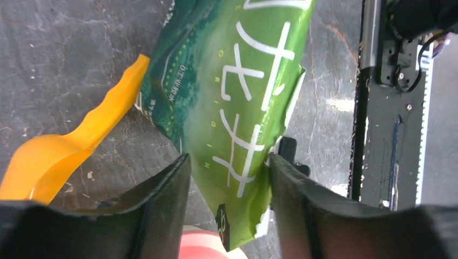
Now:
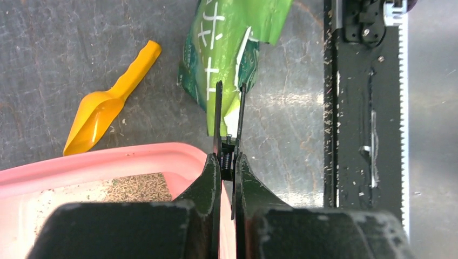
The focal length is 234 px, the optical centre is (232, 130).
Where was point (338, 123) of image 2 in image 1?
[362, 177]
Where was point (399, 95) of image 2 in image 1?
[419, 147]
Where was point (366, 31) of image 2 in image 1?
[401, 74]
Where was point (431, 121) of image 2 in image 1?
[441, 174]
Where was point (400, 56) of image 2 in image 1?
[423, 104]
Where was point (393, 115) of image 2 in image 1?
[412, 168]
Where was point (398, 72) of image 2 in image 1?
[421, 122]
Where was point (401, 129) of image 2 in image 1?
[417, 182]
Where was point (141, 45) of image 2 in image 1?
[122, 57]
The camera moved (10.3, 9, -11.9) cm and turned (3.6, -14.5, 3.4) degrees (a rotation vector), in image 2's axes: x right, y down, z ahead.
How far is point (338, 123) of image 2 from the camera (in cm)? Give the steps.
Same point in image 1: (362, 177)
Lens distortion: small
Corrected for the turn = (362, 177) rotated by (-3.6, 14.5, -3.4) degrees = (462, 193)
Disparity in x = 462 - 338 = 124 px
Pixels from centre = 462 - 232 = 230 px
Depth = (focal length · move right - pixels from centre · move ahead) / disparity = (234 · 10.3 - 230 · (-11.9)) / 124 = (2410.2 - (-2737)) / 124 = 5147.2 / 124 = 41.5 cm
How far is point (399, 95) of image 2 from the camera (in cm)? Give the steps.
Same point in image 1: (419, 147)
Lens distortion: small
Corrected for the turn = (419, 147) rotated by (-3.6, 14.5, -3.4) degrees = (547, 153)
Disparity in x = 547 - 399 = 148 px
Pixels from centre = 547 - 232 = 315 px
Depth = (focal length · move right - pixels from centre · move ahead) / disparity = (234 · 10.3 - 315 · (-11.9)) / 148 = (2410.2 - (-3748.5)) / 148 = 6158.7 / 148 = 41.6 cm
